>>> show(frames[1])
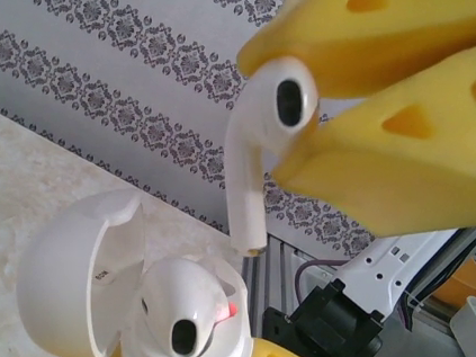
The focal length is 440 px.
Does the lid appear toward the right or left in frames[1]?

Left.

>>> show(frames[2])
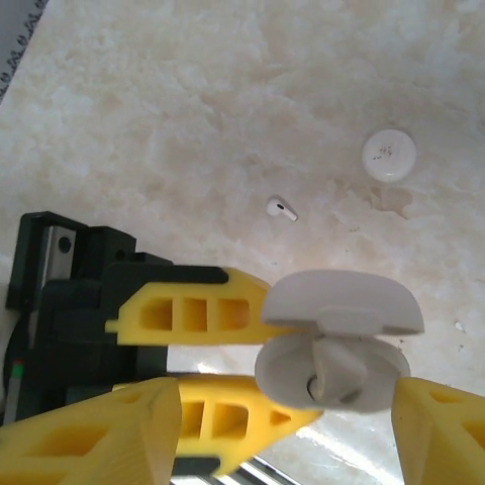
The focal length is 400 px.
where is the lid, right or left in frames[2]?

Right.

